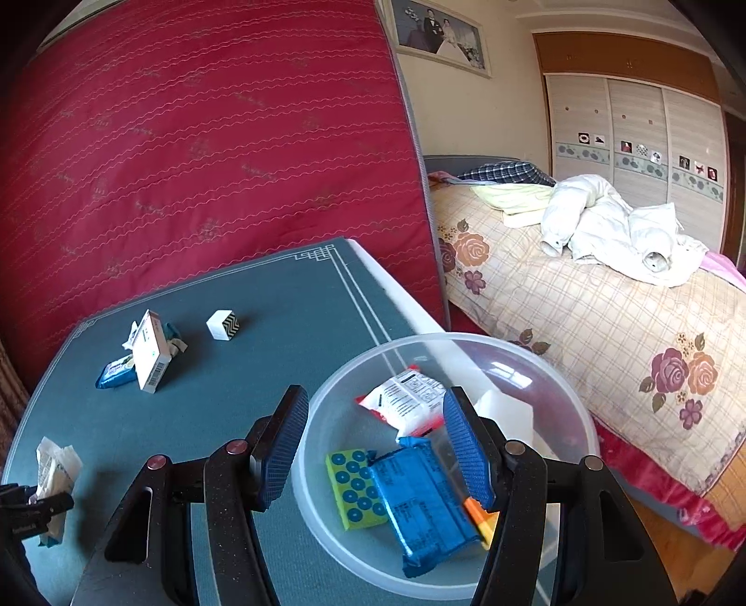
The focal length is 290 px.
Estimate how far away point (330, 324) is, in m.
0.368
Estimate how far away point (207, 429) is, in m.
0.238
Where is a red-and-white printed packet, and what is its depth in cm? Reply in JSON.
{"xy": [408, 402], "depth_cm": 21.6}
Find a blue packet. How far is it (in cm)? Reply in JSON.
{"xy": [431, 525], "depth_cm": 13.9}
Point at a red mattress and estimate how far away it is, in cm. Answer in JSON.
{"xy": [172, 141], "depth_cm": 51.1}
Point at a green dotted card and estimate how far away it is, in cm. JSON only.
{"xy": [361, 508], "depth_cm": 15.5}
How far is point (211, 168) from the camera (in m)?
0.590
